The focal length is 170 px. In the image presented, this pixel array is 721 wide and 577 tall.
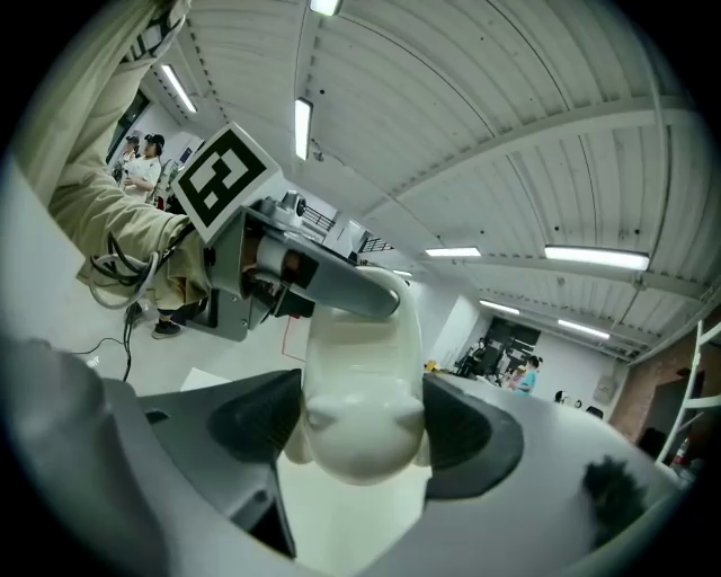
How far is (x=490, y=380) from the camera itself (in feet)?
7.704

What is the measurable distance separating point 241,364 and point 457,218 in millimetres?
3522

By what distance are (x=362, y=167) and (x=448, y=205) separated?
59.90 inches

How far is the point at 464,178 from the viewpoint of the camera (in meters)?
1.690

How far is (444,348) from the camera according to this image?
15.718 ft

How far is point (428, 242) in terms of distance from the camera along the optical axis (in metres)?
3.842

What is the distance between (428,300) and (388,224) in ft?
9.407

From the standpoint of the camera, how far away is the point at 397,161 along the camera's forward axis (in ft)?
6.557

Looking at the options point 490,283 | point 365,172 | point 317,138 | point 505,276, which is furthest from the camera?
point 490,283

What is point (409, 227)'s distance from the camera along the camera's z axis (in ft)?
11.827

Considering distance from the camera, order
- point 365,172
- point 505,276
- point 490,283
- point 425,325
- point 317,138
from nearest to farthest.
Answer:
point 317,138 < point 365,172 < point 505,276 < point 490,283 < point 425,325

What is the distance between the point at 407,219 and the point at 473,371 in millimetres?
5841

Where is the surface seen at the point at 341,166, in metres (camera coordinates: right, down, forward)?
(-0.356, -2.125, 2.596)

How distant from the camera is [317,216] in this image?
748.9 centimetres

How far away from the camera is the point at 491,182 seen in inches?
58.54

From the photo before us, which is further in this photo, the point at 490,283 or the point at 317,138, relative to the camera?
the point at 490,283

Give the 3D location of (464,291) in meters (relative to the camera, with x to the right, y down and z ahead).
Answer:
(3.032, 0.106, 4.601)

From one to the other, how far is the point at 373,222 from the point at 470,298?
3.683 m

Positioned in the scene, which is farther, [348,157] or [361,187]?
[361,187]

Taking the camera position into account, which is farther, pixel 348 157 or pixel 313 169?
pixel 313 169

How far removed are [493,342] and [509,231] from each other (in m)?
4.899

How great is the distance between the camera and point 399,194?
2491mm

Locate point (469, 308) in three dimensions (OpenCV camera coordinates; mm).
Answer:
(3350, 642, 4811)
